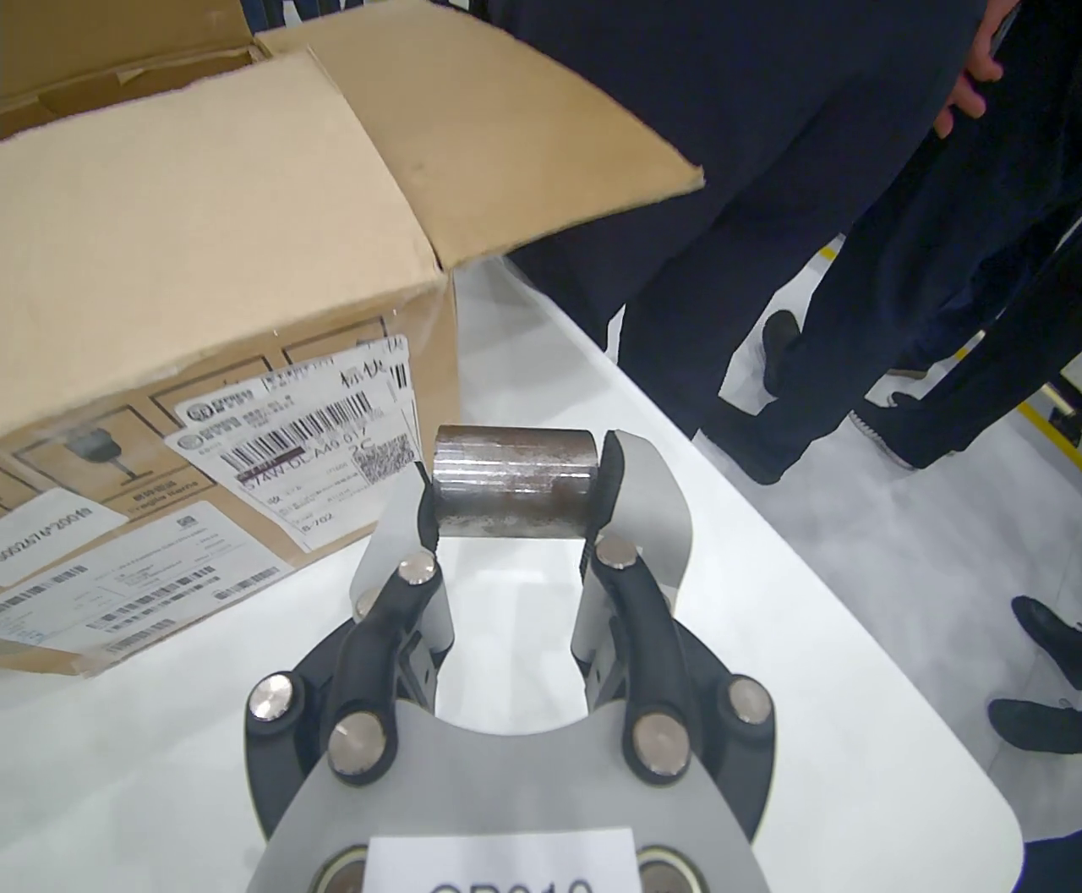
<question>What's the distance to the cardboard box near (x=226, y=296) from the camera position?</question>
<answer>0.109 m</answer>
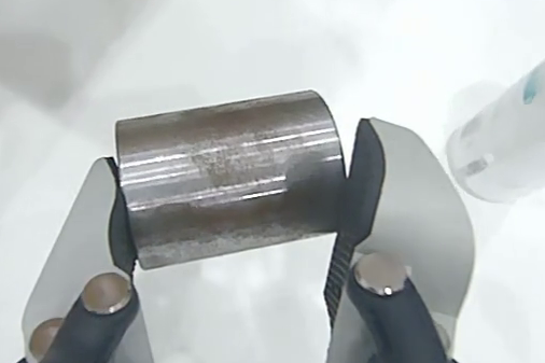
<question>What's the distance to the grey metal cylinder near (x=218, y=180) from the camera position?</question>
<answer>0.108 m</answer>
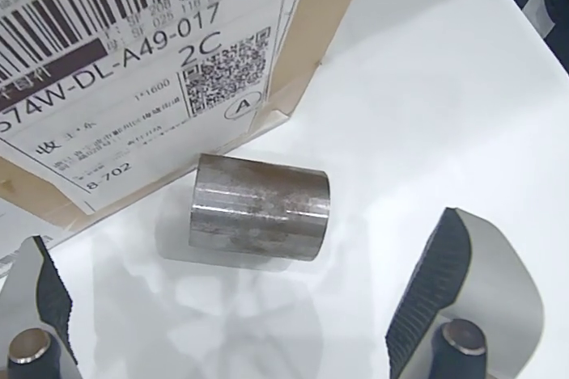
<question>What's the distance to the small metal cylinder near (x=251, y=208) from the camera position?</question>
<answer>0.138 m</answer>
